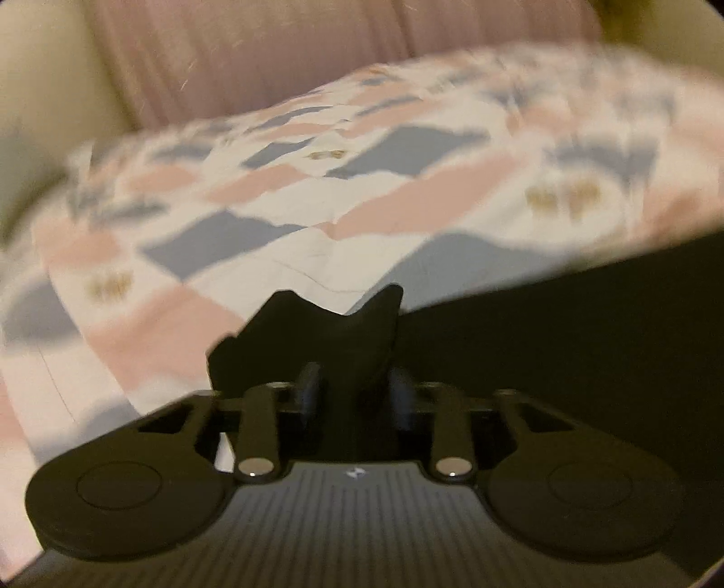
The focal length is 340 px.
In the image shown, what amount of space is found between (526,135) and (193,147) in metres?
0.691

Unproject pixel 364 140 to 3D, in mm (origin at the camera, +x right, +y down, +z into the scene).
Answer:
(13, -218, 464)

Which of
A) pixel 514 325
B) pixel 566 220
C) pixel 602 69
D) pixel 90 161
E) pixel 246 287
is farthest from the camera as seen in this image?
pixel 90 161

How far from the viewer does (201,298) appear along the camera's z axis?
10.99 inches

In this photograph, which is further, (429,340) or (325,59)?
(325,59)

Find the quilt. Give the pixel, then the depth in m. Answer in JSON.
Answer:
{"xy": [317, 189], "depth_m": 0.392}

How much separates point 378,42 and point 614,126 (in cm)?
137.1

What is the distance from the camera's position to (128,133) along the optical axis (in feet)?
4.495

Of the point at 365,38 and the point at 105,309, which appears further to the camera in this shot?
the point at 365,38

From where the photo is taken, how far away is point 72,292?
30.5 cm

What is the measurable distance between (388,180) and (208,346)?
25.1 centimetres

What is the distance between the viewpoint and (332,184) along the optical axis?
1.292 feet

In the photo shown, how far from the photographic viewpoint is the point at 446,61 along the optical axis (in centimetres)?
79.9

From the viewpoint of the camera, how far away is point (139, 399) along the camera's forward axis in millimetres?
192

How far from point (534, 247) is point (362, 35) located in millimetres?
1575

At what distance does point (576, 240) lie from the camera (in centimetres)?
20.3

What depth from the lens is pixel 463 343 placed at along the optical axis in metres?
0.168

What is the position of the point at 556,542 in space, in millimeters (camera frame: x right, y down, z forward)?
(32, 40, 35)
